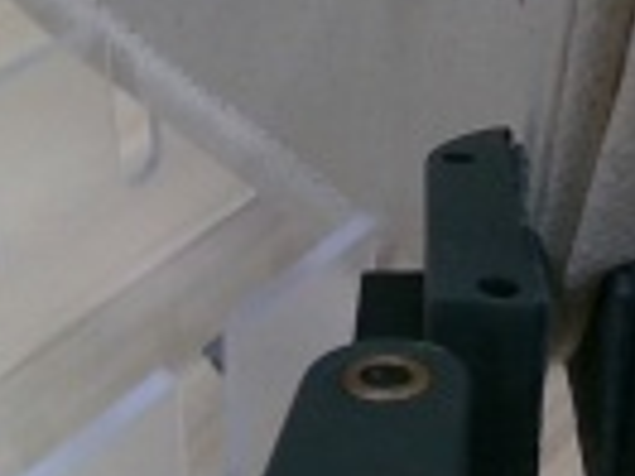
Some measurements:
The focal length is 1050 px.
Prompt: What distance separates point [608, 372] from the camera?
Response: 0.087 meters

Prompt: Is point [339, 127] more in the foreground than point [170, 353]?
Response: yes

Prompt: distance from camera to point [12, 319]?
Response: 0.221 meters

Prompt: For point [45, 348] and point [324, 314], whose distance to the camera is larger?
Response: point [45, 348]

